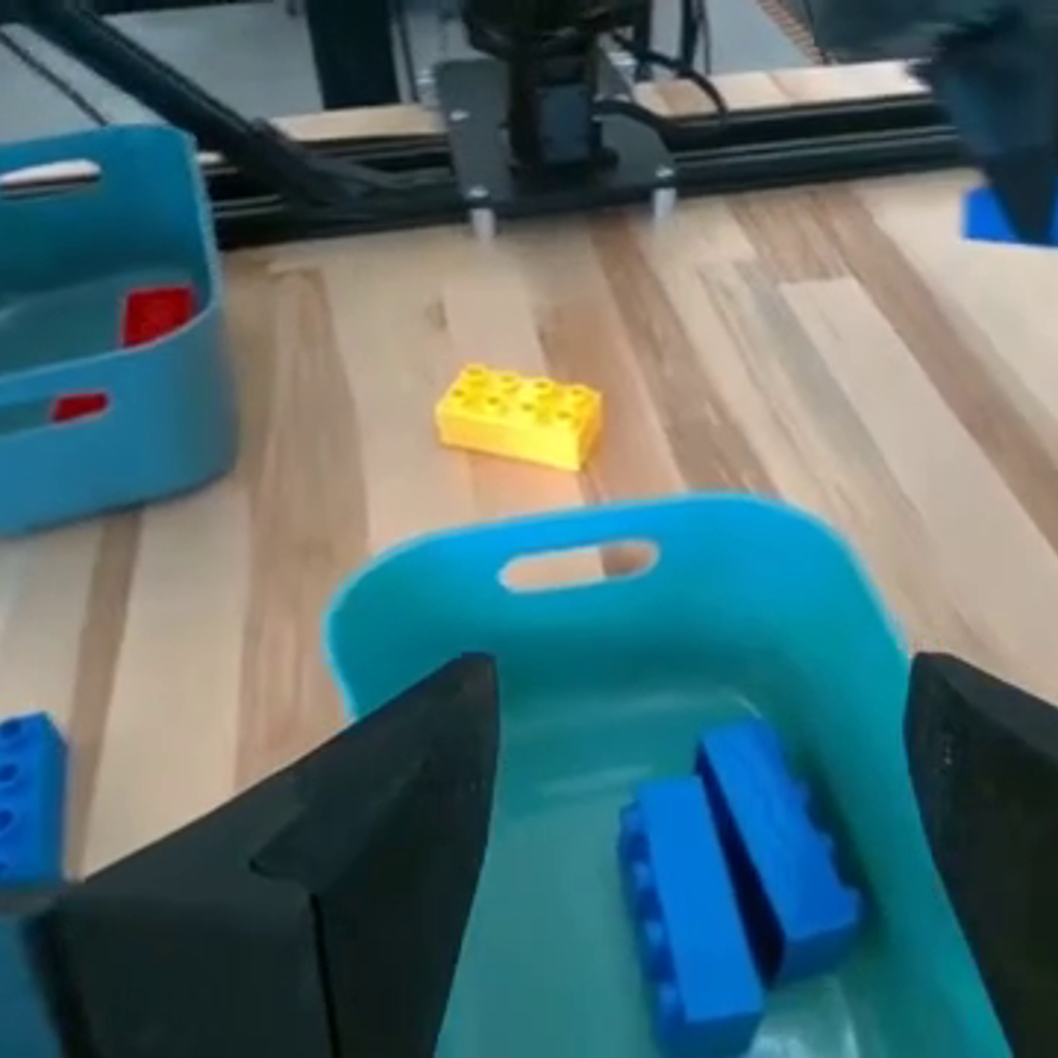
If the blue block @ (692, 938) marks the destination, how far should the teal bin @ (19, 254) travel left/right, up/down and forward/back as the camera sees it? Report lengths in cm. Count right and up and forward as positive.
[31.9, -24.3, -23.7]
In image coordinates, must the blue brick @ (800, 909) move up or down to reach the teal bin @ (19, 254)?
up
Is the blue brick @ (800, 909) too wide for the robot's fingers, which open to 1 centimetre? Yes or no?
yes
To put the blue brick @ (800, 909) where the teal bin @ (19, 254) is, should it go right or left in the photo?
left
does moving the teal bin @ (19, 254) to the blue brick @ (800, 909) mean bringing it closer to the camera or farther from the camera?
closer
